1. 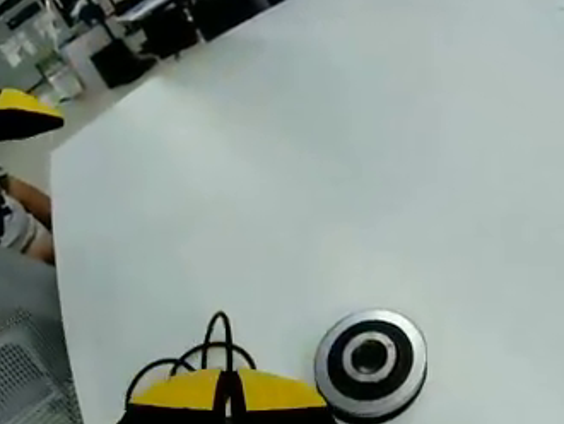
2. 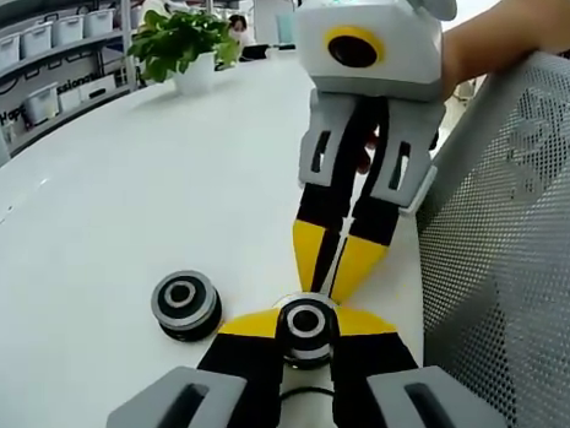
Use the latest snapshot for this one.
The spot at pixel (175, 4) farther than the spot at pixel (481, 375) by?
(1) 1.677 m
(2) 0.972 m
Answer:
2
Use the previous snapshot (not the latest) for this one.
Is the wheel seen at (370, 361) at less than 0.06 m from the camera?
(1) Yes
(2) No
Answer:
2
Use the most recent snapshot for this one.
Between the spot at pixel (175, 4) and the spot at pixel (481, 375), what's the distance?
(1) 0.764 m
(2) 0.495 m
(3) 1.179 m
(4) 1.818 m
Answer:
4
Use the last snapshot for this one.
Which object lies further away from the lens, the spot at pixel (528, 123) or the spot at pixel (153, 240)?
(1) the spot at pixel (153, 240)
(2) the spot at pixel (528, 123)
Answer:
1
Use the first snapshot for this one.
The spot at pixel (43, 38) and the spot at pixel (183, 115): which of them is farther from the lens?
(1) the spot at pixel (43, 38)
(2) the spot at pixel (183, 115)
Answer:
1
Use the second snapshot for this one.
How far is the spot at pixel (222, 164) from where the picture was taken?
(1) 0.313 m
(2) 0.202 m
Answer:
1
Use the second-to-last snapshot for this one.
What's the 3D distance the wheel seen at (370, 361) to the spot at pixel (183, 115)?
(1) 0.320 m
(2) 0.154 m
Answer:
1
